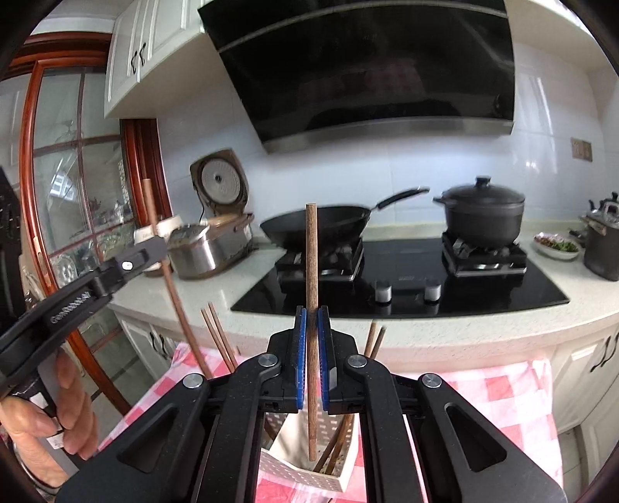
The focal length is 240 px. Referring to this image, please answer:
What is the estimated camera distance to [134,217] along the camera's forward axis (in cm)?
109.5

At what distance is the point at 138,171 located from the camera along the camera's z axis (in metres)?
1.04

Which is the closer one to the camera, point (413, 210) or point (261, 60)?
point (261, 60)

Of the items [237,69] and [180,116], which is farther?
[180,116]

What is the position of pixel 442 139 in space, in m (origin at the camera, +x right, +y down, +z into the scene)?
(0.472, -0.421, 0.694)

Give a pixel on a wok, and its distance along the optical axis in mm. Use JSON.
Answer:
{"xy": [338, 227], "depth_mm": 539}

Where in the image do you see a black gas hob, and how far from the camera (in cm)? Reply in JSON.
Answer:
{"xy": [402, 279], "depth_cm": 54.5}

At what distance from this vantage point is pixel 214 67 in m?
0.70

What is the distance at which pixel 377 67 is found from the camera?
1.659ft

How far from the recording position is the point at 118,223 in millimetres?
1010

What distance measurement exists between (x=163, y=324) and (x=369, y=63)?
95.7 cm

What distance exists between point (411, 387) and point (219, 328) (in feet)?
0.76

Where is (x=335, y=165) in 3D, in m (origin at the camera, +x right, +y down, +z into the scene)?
(0.091, -0.341, 0.859)

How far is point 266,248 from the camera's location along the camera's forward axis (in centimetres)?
99.0

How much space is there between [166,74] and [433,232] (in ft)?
4.01

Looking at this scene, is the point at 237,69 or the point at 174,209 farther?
the point at 174,209

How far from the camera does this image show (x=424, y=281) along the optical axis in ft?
1.68

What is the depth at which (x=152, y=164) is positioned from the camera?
1.07m

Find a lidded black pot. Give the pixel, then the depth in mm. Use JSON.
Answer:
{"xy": [484, 217], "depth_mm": 422}

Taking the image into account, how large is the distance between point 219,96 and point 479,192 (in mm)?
1098

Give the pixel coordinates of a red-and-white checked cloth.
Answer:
(499, 391)
